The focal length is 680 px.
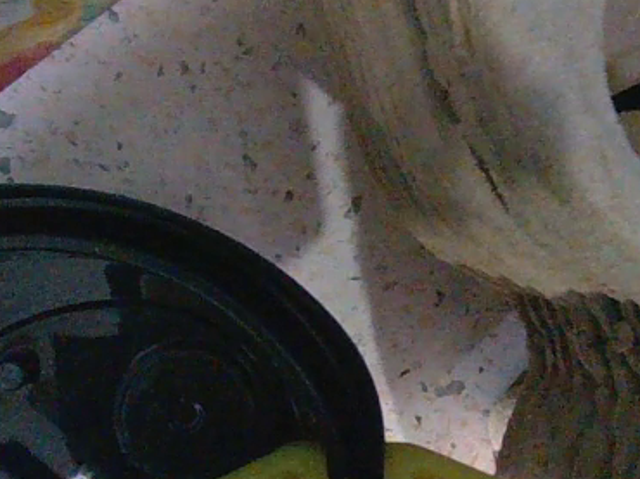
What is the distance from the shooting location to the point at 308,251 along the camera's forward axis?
0.145 m

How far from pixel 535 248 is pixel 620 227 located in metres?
0.014

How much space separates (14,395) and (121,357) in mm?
15

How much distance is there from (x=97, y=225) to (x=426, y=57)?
4.3cm

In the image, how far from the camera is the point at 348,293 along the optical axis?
0.482 ft

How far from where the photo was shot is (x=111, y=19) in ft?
0.445

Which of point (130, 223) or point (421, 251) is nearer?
point (130, 223)

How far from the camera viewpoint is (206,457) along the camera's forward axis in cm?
9.4

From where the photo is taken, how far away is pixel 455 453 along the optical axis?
0.153 meters

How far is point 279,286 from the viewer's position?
83 millimetres

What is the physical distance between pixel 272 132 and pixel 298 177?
0.011 metres

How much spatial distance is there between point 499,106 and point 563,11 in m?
0.011

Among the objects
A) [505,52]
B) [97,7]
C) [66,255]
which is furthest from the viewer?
[97,7]

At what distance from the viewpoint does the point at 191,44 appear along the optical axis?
0.458 ft

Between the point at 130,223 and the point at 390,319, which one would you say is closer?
the point at 130,223

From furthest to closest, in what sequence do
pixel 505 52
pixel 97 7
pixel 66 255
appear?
pixel 97 7, pixel 66 255, pixel 505 52

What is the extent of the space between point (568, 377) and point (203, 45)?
0.095 metres

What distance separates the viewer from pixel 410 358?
0.150 metres

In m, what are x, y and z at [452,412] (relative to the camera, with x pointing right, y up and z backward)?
(0.030, -0.039, -0.152)

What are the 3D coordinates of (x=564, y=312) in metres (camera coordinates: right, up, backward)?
(0.035, -0.010, -0.095)

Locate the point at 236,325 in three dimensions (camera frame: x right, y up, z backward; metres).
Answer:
(-0.011, -0.011, -0.090)

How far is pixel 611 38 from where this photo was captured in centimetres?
11.3

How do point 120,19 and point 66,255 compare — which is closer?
point 66,255
